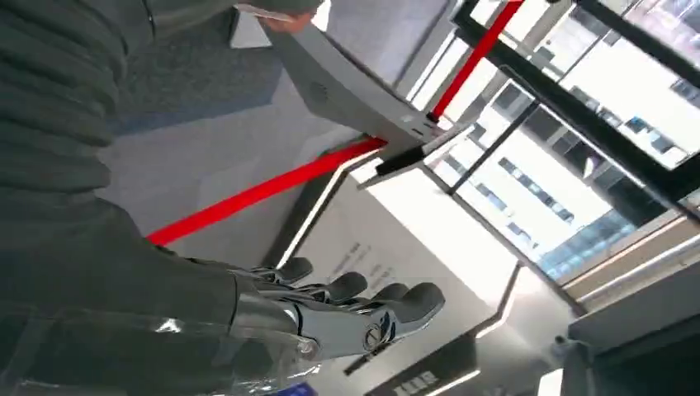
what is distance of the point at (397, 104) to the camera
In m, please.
1.46 meters
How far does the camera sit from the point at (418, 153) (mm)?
1246 millimeters
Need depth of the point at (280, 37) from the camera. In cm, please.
147 centimeters
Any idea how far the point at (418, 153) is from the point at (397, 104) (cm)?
32 centimeters
